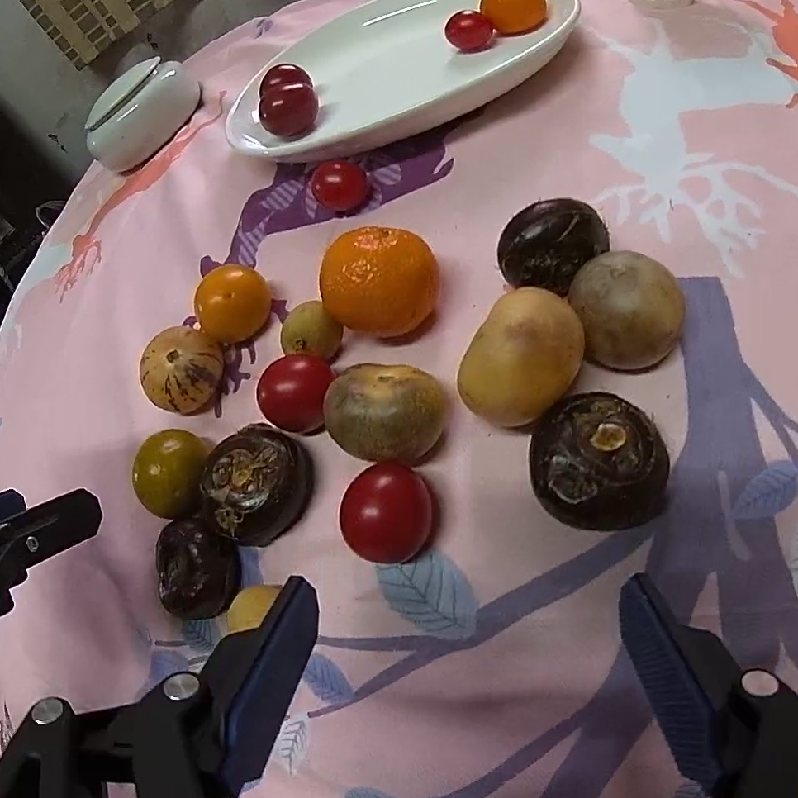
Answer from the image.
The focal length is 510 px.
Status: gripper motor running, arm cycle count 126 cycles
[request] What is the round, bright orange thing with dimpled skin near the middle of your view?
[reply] It is a mandarin or similar small orange citrus fruit.
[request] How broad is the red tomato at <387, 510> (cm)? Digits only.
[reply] 3.1
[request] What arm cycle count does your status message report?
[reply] 126 cycles
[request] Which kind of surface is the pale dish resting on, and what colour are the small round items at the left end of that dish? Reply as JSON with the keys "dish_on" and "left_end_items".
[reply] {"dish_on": "tablecloth", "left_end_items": "dark red"}
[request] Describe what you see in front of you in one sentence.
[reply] Assorted small fruits and vegetables in red, orange, green, tan and dark brown are scattered on a patterned pink tablecloth, with a white dish and a small lidded jar behind them and black gripper jaws in the foreground.
